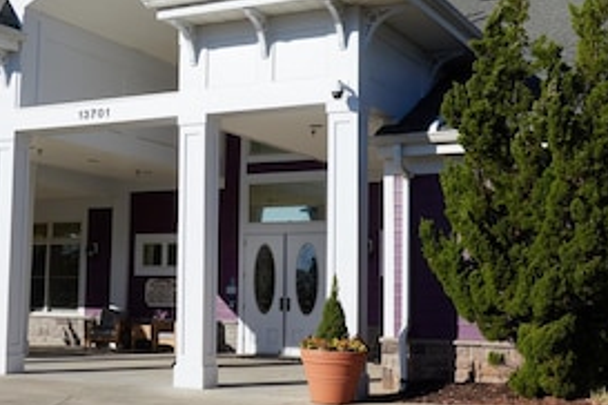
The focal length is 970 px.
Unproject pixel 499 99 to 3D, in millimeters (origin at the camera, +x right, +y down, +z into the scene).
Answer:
(2355, -1261, 11985)

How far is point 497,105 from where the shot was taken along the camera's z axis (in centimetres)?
1194

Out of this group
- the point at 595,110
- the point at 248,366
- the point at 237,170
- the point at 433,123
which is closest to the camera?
the point at 595,110

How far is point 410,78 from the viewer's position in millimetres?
14571

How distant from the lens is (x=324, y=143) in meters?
16.9

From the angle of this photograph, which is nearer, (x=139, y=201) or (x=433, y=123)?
(x=433, y=123)

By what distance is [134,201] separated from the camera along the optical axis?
2103cm

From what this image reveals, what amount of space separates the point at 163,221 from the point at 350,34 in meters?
9.38

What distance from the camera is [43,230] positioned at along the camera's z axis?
22.0 m

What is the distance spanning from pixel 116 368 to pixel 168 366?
945 millimetres

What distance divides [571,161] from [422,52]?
428cm

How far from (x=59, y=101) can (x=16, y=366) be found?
4.33 meters

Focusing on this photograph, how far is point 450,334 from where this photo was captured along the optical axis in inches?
532

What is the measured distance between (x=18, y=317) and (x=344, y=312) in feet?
18.6

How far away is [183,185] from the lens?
13.1 meters

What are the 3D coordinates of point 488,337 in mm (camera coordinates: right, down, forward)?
(2198, 1616, 11930)

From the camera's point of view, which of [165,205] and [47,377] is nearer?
[47,377]

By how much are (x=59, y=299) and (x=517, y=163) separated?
13.2 meters

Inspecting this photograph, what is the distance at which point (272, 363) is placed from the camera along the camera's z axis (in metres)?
17.1

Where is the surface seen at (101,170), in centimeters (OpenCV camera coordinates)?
(-429, -68, 2011)

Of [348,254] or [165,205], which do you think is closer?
[348,254]

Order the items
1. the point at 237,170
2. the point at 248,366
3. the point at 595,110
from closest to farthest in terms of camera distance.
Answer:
the point at 595,110 < the point at 248,366 < the point at 237,170

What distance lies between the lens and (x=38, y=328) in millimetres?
21738
